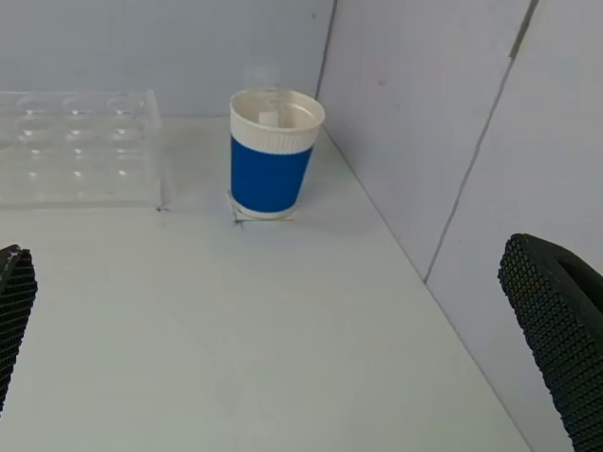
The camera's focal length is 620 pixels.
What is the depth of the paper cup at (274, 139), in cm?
51.9
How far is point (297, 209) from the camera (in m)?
0.549
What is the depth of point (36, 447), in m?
0.346
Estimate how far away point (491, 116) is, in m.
0.394
